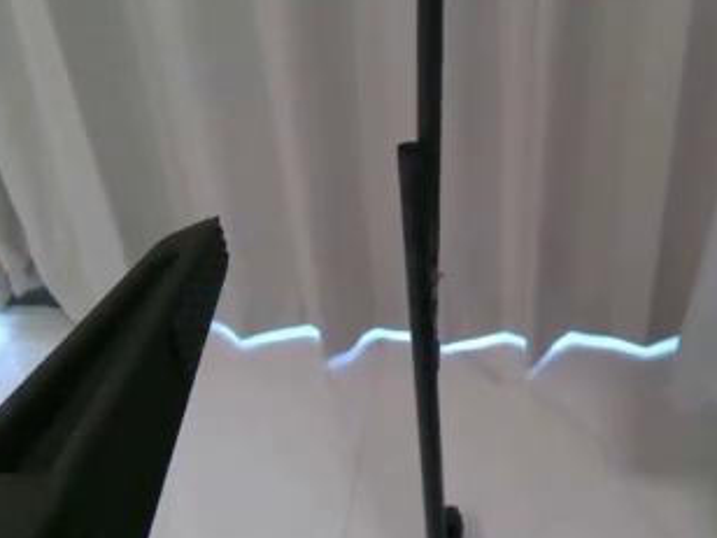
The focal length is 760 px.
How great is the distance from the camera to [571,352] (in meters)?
1.54

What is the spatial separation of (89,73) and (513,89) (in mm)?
738

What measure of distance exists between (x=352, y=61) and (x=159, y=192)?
471mm

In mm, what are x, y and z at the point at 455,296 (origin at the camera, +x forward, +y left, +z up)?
(1532, -205, -57)

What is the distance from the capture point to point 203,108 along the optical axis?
4.539 ft

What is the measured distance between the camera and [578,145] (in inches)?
52.22

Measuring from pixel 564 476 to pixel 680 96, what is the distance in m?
0.69

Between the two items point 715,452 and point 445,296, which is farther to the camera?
point 445,296

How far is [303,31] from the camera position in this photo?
1.29 metres

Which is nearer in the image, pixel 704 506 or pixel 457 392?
pixel 704 506

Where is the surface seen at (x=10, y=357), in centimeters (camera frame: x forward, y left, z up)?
(169.5, 72.4, -18.7)

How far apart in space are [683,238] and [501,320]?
0.41 meters

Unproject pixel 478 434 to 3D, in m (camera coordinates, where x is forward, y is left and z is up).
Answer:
(1.384, -0.228, -0.307)

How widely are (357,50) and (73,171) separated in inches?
23.24

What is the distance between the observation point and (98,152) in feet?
4.75

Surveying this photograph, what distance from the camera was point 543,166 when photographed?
1.33 m

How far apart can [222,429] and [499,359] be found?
56.1 centimetres

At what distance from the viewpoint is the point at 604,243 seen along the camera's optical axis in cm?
142.7

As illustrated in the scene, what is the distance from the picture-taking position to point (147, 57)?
136.8cm

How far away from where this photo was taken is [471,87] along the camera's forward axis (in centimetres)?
130.3
